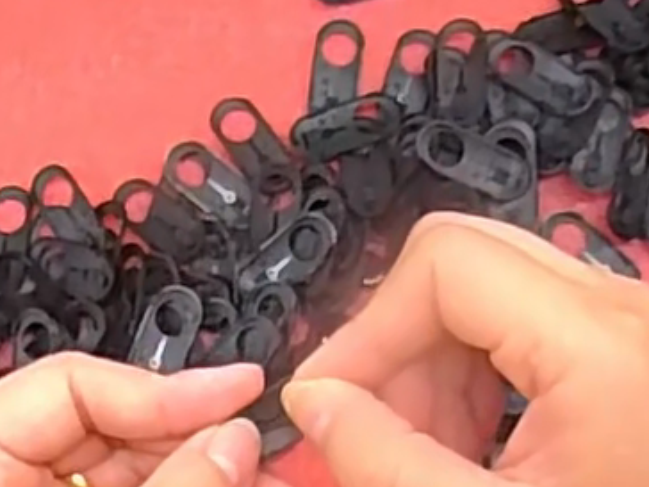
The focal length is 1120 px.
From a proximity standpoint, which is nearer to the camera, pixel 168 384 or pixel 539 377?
pixel 539 377

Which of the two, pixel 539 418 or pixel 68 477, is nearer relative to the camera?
pixel 539 418

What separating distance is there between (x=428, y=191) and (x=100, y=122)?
98 mm

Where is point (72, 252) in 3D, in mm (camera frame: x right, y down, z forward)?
(-72, 3, 315)

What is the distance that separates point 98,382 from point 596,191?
154 mm

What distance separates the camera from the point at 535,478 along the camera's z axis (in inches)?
9.09

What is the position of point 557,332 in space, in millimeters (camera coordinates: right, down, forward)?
(46, 18, 225)

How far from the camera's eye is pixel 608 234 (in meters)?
0.322

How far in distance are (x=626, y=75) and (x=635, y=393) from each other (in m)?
0.132

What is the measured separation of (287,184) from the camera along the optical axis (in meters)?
0.319

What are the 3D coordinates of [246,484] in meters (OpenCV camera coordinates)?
(-0.017, 0.054, 0.250)

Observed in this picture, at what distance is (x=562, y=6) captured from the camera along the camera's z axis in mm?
336

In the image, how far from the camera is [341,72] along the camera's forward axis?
13.05 inches

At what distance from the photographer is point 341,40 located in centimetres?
33.3

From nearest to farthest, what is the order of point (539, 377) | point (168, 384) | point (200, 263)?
point (539, 377) < point (168, 384) < point (200, 263)

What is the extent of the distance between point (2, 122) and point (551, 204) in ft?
0.532

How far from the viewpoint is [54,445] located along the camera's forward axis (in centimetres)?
24.5

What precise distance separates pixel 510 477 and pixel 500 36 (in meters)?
0.144

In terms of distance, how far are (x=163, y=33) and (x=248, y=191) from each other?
5.6cm

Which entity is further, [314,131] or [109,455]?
[314,131]

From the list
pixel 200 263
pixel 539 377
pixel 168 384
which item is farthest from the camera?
pixel 200 263

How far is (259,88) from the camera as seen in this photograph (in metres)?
0.330

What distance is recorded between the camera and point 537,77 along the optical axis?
325mm
